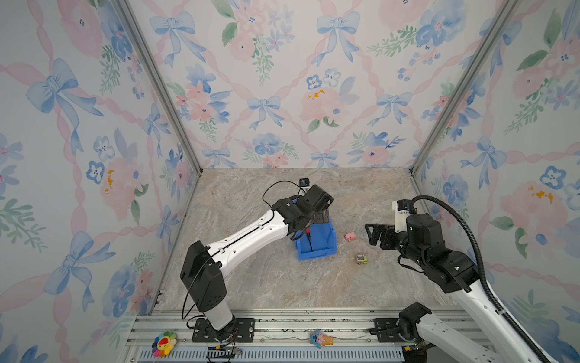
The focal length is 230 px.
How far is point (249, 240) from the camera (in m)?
0.485
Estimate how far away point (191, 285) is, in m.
0.463
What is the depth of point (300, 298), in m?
0.823
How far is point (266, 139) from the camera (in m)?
1.120
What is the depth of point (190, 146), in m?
1.125
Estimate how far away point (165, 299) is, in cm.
82.3
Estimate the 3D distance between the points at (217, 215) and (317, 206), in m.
0.610
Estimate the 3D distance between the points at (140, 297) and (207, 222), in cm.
35.8
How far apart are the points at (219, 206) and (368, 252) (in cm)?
70.8
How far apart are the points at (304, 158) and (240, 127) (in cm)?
36.1
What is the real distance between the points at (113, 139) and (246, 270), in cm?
61.5
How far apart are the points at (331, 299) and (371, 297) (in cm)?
14.7
